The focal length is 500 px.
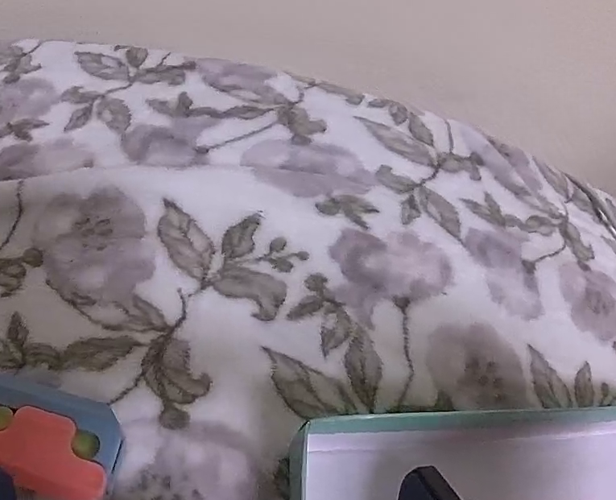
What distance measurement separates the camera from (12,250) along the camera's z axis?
0.730ft

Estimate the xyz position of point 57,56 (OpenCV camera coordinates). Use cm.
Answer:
(-18.3, -15.9, 33.0)

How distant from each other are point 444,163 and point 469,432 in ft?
0.627

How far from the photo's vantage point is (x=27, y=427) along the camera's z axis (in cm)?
15.6

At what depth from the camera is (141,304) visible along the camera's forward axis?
0.221 meters

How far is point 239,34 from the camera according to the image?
0.354 meters

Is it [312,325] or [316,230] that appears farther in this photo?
[316,230]

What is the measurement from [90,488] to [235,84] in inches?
11.01

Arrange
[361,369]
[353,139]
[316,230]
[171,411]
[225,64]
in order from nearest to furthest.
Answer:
[171,411] → [361,369] → [316,230] → [353,139] → [225,64]

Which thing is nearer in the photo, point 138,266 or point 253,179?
point 138,266

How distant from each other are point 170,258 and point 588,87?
351mm

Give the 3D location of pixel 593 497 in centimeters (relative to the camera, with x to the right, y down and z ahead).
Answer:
(16.2, 12.0, 21.1)

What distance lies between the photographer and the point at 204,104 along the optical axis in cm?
31.8

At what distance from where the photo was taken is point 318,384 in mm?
217

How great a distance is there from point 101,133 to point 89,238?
8.5cm

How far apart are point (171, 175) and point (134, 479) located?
6.46 inches

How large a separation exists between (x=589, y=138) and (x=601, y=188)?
0.055 meters

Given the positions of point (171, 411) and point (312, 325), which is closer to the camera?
point (171, 411)

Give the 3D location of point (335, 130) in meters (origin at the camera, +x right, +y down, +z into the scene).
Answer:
(0.020, -0.080, 0.327)

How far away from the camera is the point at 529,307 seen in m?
0.276

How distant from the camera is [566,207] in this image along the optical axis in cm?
34.8

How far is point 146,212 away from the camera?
0.828 ft

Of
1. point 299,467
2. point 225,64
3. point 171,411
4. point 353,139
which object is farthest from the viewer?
point 225,64
